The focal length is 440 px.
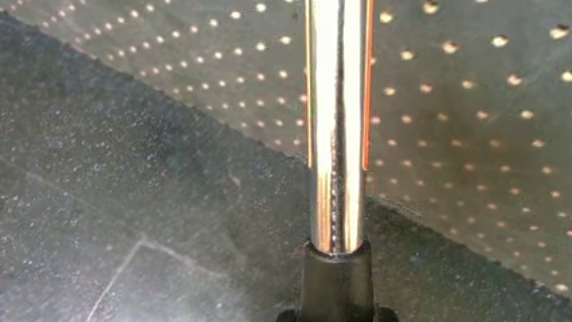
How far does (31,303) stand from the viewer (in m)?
0.278

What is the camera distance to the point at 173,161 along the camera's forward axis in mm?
308

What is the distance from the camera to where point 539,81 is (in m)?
0.150

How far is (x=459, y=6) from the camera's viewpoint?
0.471 feet

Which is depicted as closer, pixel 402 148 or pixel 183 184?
pixel 402 148

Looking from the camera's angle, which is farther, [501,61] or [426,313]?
[426,313]

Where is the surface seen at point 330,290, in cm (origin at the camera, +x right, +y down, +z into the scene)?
(0.9, 2.5, 8.4)

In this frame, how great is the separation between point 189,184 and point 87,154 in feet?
0.235

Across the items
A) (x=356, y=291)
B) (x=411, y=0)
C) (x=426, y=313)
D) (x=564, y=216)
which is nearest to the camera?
(x=356, y=291)

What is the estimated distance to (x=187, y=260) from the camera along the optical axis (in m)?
0.284

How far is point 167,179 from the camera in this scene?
304mm

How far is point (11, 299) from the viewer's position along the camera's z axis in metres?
0.278

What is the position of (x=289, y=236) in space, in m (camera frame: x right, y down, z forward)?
(0.003, 0.050, 0.288)

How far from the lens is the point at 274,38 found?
0.690 feet

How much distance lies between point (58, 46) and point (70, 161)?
0.091 m

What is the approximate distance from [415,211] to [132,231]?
18.3cm

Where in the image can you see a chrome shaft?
[337, 97]
